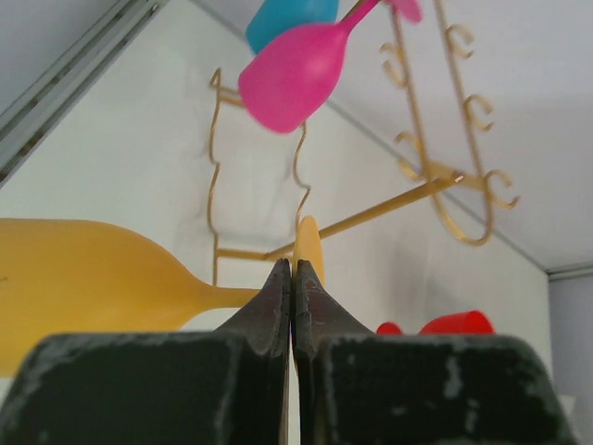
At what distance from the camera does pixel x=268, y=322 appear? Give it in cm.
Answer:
8.4 centimeters
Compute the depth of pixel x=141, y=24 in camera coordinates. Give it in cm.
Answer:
55.8 centimeters
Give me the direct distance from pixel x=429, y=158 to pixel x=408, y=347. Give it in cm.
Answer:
82.2 centimeters
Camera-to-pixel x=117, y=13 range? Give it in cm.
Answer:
54.6 centimeters
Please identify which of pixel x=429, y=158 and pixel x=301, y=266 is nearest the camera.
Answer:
Pixel x=301, y=266
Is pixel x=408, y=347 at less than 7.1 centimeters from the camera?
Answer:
Yep
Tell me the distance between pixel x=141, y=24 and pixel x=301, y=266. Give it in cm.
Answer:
59.1 centimeters
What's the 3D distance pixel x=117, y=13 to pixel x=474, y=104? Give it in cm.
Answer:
61.5 centimeters
